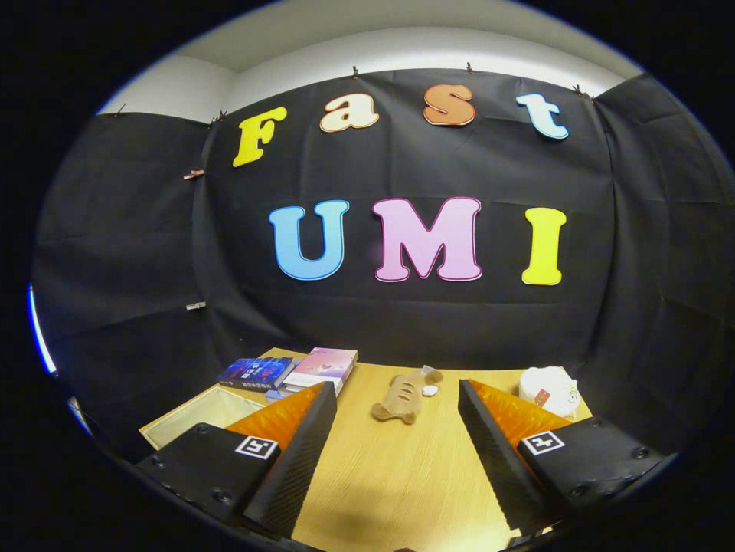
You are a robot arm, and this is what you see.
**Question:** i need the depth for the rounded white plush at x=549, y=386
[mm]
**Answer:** 401

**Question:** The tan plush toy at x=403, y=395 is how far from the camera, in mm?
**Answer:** 545

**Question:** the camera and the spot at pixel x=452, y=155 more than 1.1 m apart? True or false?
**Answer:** false

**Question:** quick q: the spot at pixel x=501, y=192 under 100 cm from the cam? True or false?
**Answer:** true

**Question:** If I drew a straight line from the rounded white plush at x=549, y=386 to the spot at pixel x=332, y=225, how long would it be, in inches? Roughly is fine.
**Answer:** 33

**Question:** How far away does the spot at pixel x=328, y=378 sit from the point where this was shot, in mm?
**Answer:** 607

